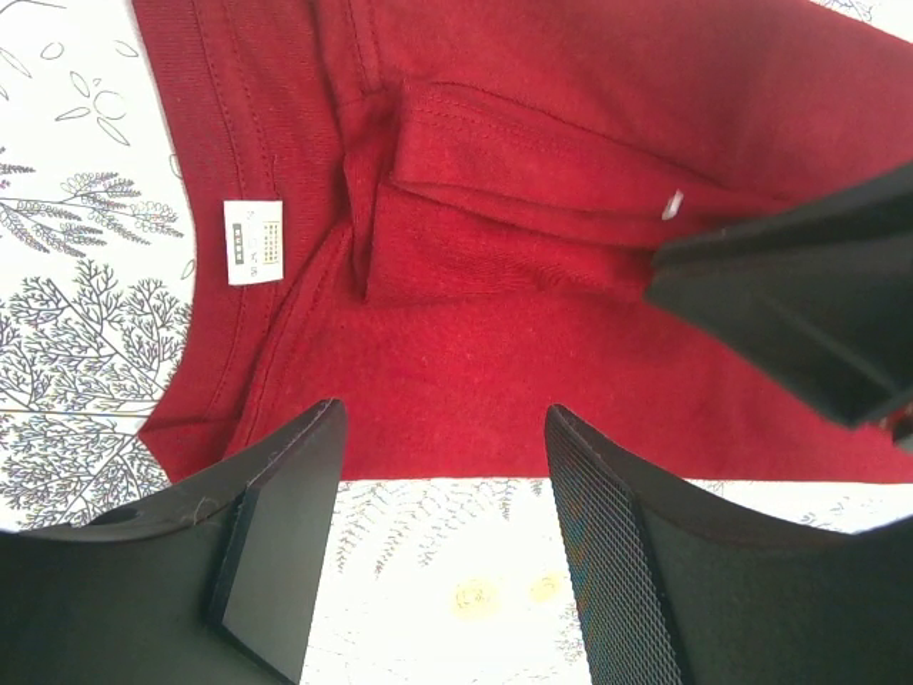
Relative to the jaws, the side-to-side position of the white label @ column 251, row 221 is 5.9 cm left.
Measured against the claw, the red cloth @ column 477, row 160 lies right.
The gripper's remaining advance to be level with the red cloth is 8.3 cm.
Ignoring sideways offset, the white label @ column 251, row 221 is ahead of the fingertips along the gripper's axis by 5.8 cm.
